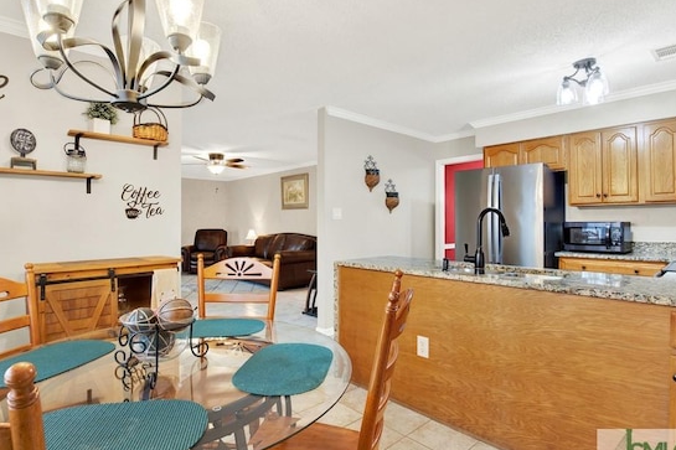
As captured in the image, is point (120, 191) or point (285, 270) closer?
point (120, 191)

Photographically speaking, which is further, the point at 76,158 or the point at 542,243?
the point at 542,243

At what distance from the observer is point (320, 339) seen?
1640 millimetres

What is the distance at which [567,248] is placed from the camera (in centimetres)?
382

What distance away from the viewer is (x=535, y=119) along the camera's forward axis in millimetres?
4002

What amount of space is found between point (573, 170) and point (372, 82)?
2.27 meters

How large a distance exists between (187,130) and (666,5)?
475 centimetres

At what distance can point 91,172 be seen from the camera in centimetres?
251

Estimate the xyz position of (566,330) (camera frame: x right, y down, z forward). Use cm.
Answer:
(106, 49, 176)

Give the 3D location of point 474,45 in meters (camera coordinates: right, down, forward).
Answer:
(0.95, -1.25, 2.57)

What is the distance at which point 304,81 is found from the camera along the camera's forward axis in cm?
315

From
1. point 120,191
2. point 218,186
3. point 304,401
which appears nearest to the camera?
point 304,401

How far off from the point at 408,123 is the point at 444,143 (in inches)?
37.6

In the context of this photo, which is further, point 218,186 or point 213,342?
point 218,186

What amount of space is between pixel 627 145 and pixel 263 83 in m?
3.40

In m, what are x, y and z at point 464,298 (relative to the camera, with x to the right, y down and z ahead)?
(0.71, 0.41, 2.11)

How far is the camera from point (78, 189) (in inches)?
97.5

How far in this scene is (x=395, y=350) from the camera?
1.02m

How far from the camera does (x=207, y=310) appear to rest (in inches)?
181

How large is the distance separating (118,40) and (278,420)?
56.4 inches

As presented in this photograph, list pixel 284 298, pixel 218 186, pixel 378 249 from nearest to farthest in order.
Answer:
pixel 378 249
pixel 284 298
pixel 218 186

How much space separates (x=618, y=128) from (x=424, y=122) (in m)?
1.88

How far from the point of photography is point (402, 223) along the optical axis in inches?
189
